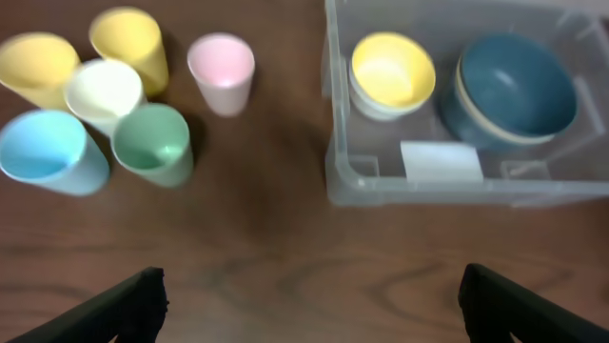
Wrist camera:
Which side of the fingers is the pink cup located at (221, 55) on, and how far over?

111 mm to the left

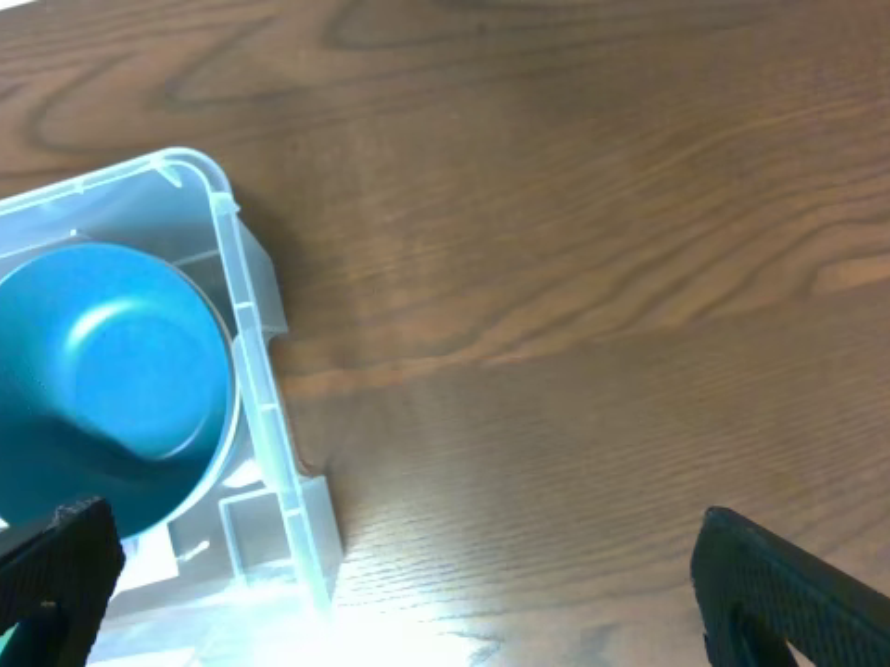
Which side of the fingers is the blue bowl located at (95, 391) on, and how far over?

201 mm to the left

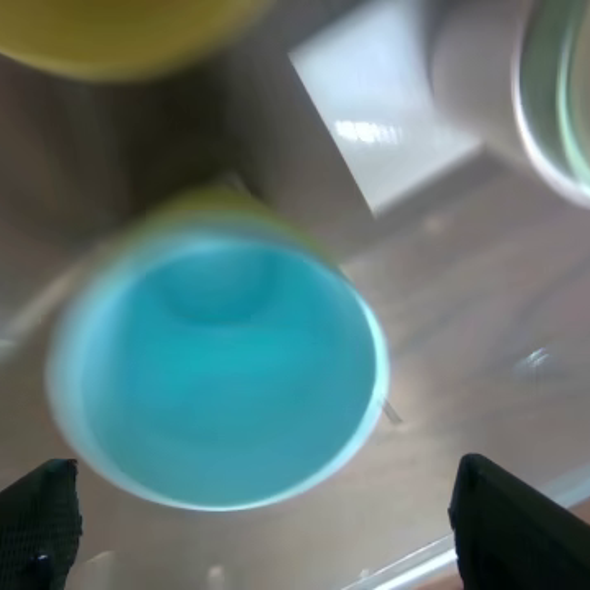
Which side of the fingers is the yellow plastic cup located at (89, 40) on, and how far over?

45 mm to the left

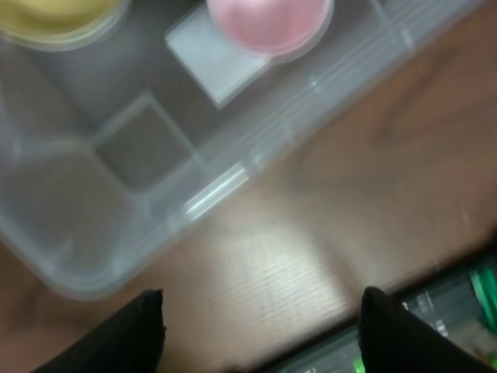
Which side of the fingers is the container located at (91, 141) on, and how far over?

145 mm to the left

